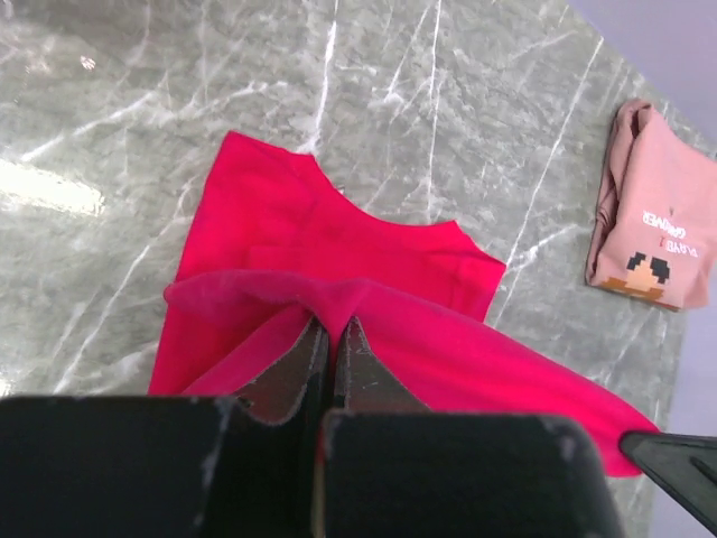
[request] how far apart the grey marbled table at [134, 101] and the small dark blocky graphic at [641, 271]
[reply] 0.530 m
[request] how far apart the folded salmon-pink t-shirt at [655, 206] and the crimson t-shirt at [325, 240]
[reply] 0.414 m
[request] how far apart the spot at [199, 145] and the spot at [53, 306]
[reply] 0.130 m
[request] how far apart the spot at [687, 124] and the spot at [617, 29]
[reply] 0.220 m
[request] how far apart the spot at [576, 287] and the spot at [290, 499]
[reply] 0.507 m
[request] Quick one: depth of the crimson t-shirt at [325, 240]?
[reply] 0.327 m
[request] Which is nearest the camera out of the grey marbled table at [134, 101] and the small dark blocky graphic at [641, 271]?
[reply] the grey marbled table
